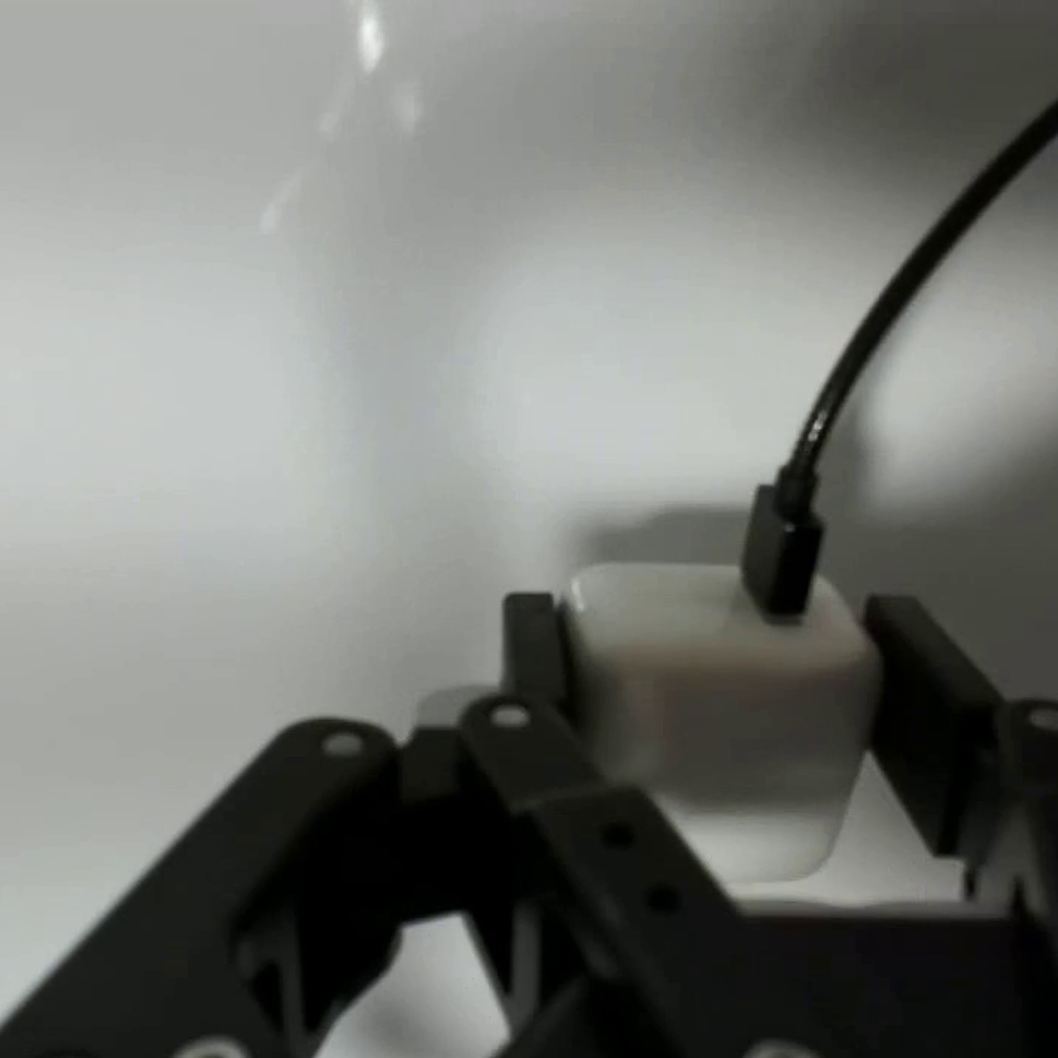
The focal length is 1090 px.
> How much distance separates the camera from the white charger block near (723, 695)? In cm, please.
Approx. 15.4 cm.
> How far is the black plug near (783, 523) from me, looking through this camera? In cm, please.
Approx. 15.8 cm.
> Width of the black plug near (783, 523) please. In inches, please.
Approx. 0.4 in.
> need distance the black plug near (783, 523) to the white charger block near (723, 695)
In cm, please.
Approx. 2.6 cm.
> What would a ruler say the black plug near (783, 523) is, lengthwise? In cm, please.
Approx. 2.0 cm.
